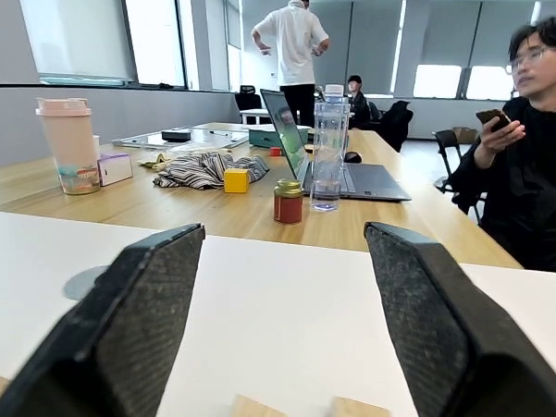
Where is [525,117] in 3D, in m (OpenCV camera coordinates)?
(0.785, -0.286, 0.894)

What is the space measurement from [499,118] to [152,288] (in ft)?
3.601

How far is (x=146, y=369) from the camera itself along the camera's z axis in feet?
0.208

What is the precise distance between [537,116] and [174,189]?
109.5 centimetres

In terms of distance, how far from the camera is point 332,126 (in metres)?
0.498

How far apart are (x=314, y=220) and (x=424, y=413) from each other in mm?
453

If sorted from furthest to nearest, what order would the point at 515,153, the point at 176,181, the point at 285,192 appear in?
1. the point at 515,153
2. the point at 176,181
3. the point at 285,192

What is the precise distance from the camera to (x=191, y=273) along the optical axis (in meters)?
0.091

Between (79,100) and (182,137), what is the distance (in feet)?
2.276

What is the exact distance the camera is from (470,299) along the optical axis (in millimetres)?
57

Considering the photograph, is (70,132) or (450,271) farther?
(70,132)

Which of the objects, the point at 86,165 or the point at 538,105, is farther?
the point at 538,105

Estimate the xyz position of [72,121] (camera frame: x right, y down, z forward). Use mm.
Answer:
(-392, -165, 547)

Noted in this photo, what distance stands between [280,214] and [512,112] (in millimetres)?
941

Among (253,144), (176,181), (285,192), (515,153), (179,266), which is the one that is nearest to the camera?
(179,266)

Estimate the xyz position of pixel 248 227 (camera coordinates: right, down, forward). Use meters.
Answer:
(-0.050, 0.033, 0.474)

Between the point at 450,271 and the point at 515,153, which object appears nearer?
the point at 450,271

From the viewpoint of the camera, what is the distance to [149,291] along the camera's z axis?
0.064 meters

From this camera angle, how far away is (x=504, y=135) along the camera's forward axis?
0.860m

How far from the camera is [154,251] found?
69 mm

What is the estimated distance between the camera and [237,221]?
1.627 feet

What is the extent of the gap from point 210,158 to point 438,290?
2.416ft

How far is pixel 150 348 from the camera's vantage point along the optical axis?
0.065 m
